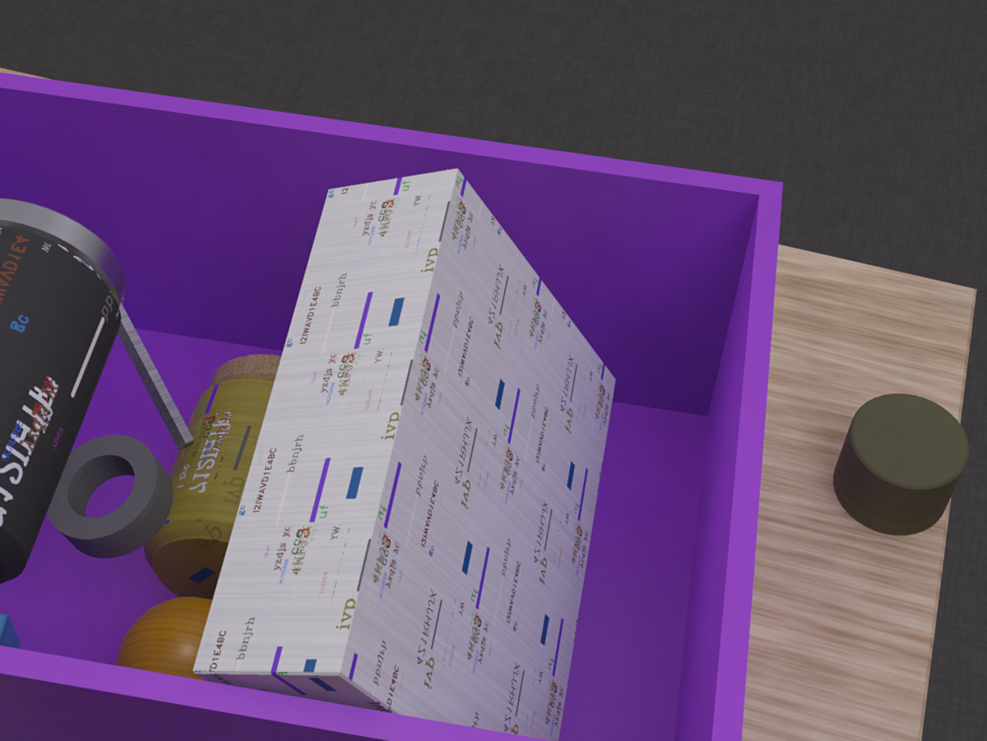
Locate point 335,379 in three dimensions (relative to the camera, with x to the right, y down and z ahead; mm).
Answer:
(-60, 4, 578)

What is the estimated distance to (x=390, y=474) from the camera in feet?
1.789

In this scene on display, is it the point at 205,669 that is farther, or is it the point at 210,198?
the point at 210,198

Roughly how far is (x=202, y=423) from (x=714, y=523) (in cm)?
24.4

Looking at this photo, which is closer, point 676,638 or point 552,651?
point 552,651

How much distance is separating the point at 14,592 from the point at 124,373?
141 millimetres

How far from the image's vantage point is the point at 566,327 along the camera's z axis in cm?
68.7

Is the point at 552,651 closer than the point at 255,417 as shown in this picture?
Yes

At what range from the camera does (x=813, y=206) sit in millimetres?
1780

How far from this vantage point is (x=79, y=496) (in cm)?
69.7

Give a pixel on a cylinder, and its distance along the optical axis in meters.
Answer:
[900, 463], 0.759 meters

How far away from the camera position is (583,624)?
0.743 m

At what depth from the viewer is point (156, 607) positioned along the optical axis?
2.228 ft

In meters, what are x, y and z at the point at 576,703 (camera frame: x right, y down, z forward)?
(0.039, 0.156, 0.717)

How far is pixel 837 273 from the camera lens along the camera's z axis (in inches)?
35.40

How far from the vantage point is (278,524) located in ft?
1.816

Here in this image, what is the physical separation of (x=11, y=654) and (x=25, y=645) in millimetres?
197
